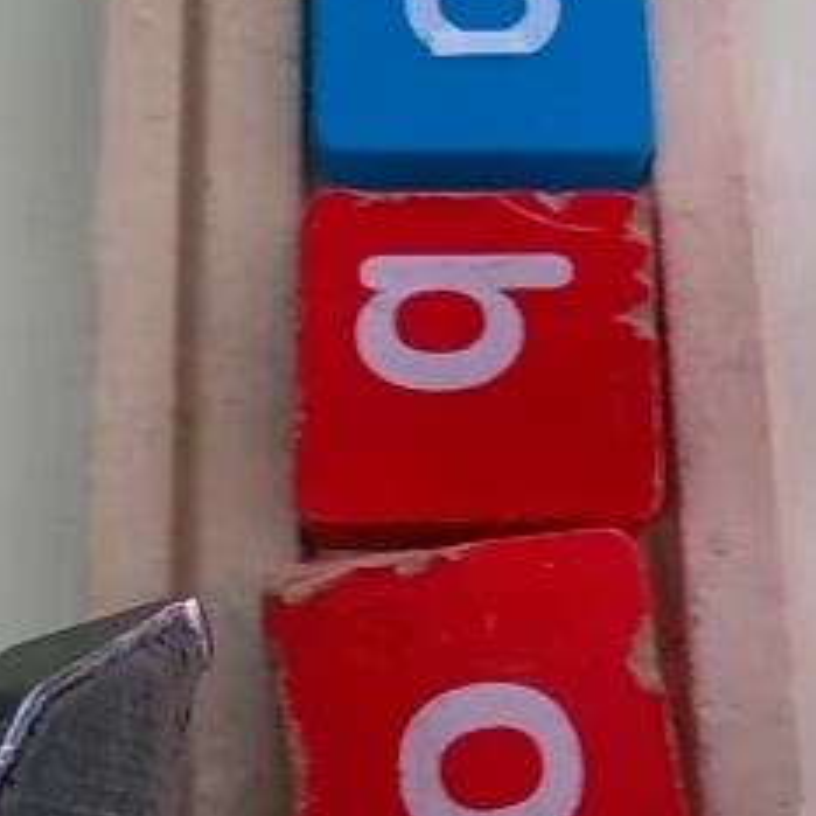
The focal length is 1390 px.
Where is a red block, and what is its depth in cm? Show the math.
Position in the image: (467, 688)
Endpoints: (293, 772), (666, 708)
Size in the image = sqrt((666 - 293)**2 + (772 - 708)**2) = 378 px
True size ~ 2.9 cm
Depth = focal length * true size / size in the image = 1390 * 2.9 / 378 = 10.7 cm
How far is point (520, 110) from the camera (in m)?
0.124
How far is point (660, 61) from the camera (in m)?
0.133
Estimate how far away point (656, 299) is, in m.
0.127
